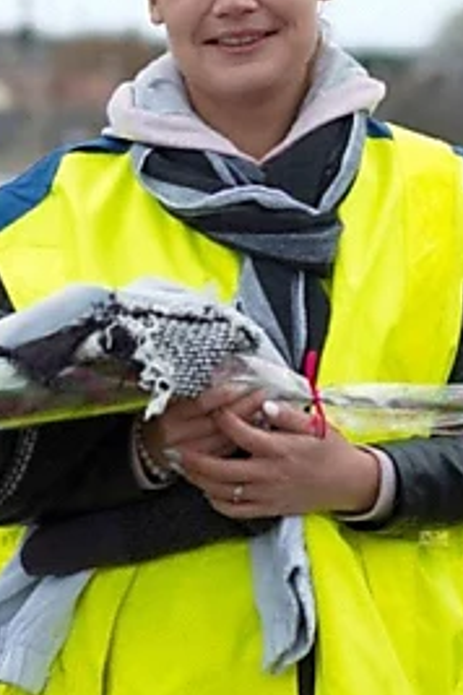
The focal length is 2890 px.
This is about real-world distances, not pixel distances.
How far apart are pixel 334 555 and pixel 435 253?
35cm

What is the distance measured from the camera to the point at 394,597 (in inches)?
119

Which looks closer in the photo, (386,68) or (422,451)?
(422,451)

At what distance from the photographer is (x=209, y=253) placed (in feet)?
10.1

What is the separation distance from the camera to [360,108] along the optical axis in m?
3.13

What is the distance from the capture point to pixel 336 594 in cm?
297

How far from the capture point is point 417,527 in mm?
3002

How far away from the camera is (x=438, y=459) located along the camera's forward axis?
3010 mm

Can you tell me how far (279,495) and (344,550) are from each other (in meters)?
0.12

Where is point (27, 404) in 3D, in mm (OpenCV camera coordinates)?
(-204, 57, 2888)

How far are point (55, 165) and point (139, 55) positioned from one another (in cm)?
5070

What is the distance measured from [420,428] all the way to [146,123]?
1.44ft

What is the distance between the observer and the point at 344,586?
2983 millimetres

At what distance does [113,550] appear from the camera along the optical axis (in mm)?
2986

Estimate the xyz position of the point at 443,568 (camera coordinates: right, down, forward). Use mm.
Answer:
(225, 235, 3071)

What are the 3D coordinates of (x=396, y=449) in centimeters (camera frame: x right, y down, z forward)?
(17, 11, 301)

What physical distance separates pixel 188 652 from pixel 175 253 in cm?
42

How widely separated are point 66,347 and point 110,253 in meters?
0.25

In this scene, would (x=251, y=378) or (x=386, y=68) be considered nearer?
(x=251, y=378)

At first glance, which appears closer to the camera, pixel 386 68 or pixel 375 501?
pixel 375 501

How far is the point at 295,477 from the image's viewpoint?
9.56 feet
